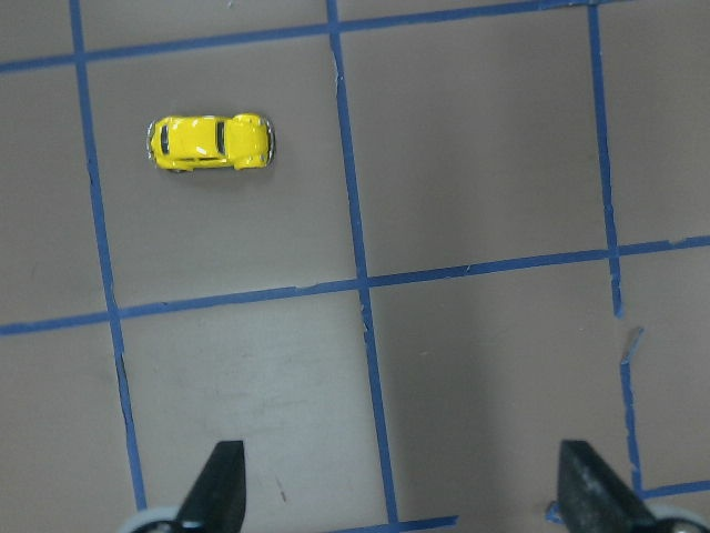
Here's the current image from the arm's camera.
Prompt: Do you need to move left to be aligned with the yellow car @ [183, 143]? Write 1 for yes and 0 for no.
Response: 1

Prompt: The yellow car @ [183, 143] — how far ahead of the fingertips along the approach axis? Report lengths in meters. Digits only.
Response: 0.287

